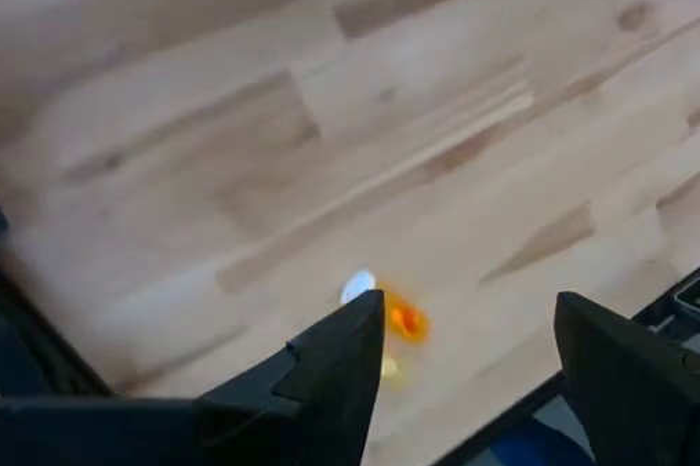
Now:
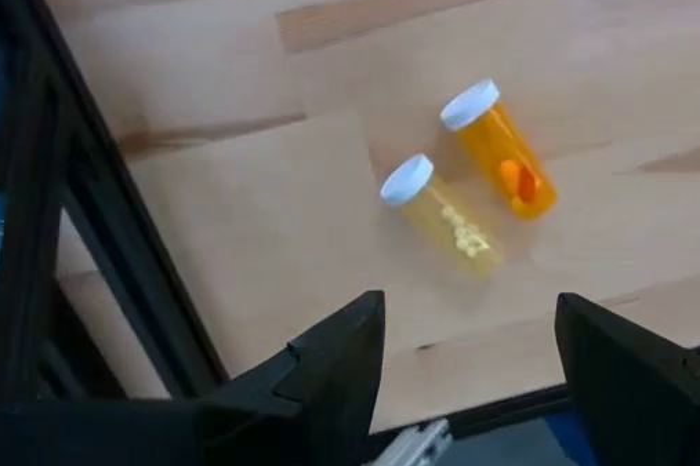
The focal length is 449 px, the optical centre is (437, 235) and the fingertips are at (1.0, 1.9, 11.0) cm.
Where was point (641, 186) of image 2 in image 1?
[485, 292]
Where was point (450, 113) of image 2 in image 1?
[345, 295]
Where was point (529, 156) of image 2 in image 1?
[405, 304]
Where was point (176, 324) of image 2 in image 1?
out of view
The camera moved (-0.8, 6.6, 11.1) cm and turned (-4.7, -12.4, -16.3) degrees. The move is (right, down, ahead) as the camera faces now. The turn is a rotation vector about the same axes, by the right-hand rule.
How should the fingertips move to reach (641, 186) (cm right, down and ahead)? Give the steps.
Match in image 1: (485, 292)
Lens distortion: small
Without the rotation = (485, 292) rotated by (4.7, 12.4, 16.3) degrees = (571, 283)
Parallax in y = 283 - 186 = 97 px
Pixels from centre = 283 - 235 = 48 px
Depth = (focal length * move down - pixels from centre * move ahead) / parallax = (449 * 6.6 - 48 * 11.1) / 97 = (2963.4 - 532.8) / 97 = 2430.6 / 97 = 25.1 cm
Right of the camera = (x - centre x) * depth / focal length = (641 - 437) * 25.1 / 449 = 11.4 cm
Down from the camera = (y - centre y) * depth / focal length = (186 - 235) * 25.1 / 449 = -2.7 cm
From the fingertips = (right, down, depth) - fingertips = (11.4, -2.7, 25.1) - (1.0, 1.9, 11.0) = (10.4, -4.6, 14.1) cm
Between the fingers? no
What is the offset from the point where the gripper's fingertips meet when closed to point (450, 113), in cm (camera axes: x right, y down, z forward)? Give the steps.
Match in image 1: (345, 295)
Lens distortion: small
Without the rotation = (345, 295) rotated by (4.7, 12.4, 16.3) degrees = (435, 243)
Parallax in y = 243 - 113 = 130 px
Pixels from centre = 243 - 235 = 8 px
Depth = (focal length * move down - pixels from centre * move ahead) / parallax = (449 * 6.6 - 8 * 11.1) / 130 = (2963.4 - 88.8) / 130 = 2874.6 / 130 = 22.1 cm
Right of the camera = (x - centre x) * depth / focal length = (450 - 437) * 22.1 / 449 = 0.6 cm
Down from the camera = (y - centre y) * depth / focal length = (113 - 235) * 22.1 / 449 = -6.0 cm
From the fingertips = (right, down, depth) - fingertips = (0.6, -6.0, 22.1) - (1.0, 1.9, 11.0) = (-0.4, -7.9, 11.1) cm
Between the fingers? no
